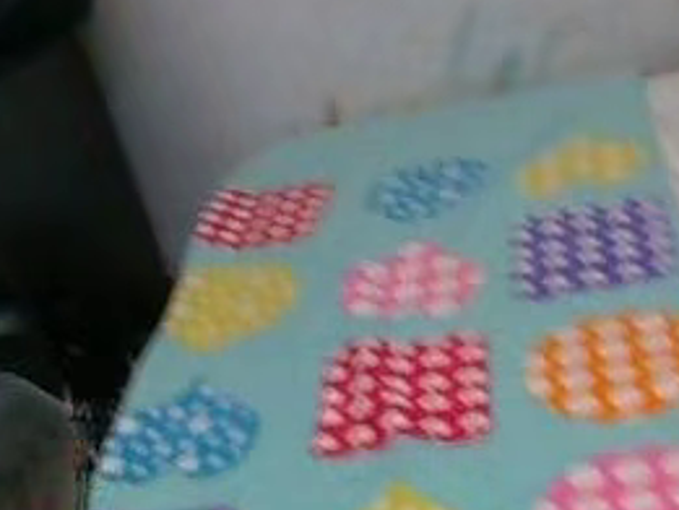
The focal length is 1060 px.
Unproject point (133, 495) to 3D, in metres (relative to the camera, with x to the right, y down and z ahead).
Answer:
(-0.148, 0.174, 0.753)

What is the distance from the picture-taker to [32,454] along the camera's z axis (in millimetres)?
83

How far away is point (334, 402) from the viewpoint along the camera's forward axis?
79.2 centimetres

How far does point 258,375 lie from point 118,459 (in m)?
0.130

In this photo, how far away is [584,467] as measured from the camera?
66.4 centimetres

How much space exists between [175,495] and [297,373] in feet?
0.490

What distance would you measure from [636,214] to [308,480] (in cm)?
39.3

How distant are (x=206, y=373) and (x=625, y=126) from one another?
0.507 m

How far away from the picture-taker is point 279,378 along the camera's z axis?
0.839 m

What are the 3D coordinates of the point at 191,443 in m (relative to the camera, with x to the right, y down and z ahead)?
(-0.112, 0.143, 0.792)

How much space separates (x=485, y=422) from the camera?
0.729 meters

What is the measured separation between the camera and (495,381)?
0.767m

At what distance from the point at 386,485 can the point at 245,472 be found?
0.357 ft

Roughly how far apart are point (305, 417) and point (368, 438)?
6.2 cm

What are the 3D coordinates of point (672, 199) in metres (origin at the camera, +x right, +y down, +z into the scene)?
(0.285, -0.045, 0.942)

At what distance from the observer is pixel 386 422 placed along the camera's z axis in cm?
75.6

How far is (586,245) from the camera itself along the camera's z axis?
90.7 cm

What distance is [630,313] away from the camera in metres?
0.804

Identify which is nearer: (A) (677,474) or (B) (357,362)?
(A) (677,474)
